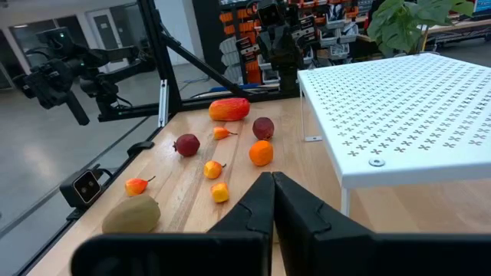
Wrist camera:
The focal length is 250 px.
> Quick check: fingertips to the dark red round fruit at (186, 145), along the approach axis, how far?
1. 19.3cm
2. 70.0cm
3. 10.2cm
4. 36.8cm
4
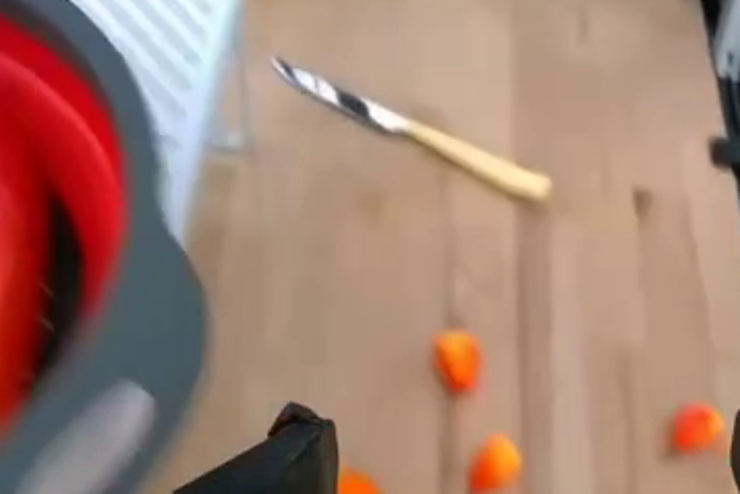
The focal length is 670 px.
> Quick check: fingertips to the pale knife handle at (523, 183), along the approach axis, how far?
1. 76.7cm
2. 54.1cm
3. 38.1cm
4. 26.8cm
3
